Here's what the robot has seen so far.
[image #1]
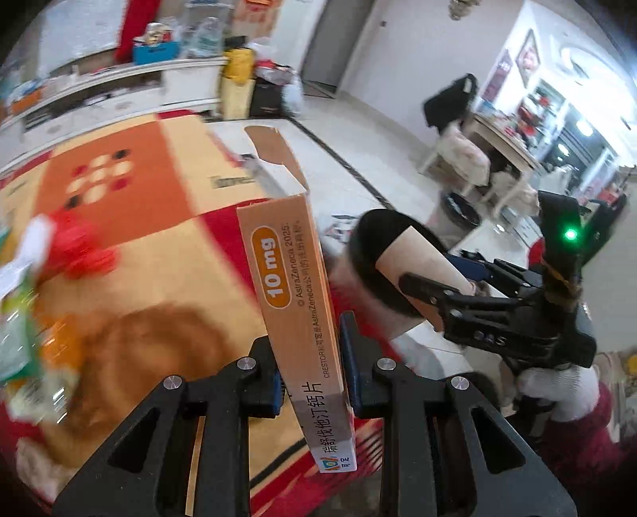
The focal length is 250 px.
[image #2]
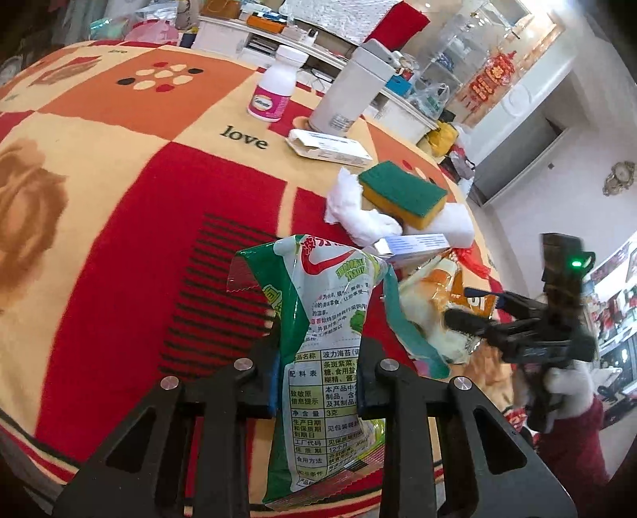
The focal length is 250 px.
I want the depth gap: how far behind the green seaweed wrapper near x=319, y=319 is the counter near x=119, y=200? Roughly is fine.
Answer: 5 cm.
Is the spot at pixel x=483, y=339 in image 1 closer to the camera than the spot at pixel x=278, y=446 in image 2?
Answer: No.
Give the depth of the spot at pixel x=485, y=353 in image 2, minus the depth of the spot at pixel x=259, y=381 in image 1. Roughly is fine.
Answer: 19 cm.
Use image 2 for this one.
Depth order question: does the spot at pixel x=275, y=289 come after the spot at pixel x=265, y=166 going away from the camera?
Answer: No.
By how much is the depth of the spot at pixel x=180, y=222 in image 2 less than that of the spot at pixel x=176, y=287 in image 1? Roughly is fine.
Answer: 4 cm.
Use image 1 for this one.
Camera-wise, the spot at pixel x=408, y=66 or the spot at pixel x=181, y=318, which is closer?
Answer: The spot at pixel x=181, y=318.
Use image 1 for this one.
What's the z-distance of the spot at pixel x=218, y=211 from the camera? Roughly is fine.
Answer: 27 cm.
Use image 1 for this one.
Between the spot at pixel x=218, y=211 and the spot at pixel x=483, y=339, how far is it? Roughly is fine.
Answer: 29 cm.
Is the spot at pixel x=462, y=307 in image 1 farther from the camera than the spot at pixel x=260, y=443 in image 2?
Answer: Yes.
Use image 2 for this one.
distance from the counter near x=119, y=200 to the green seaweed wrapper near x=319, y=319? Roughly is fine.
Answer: 17 cm.
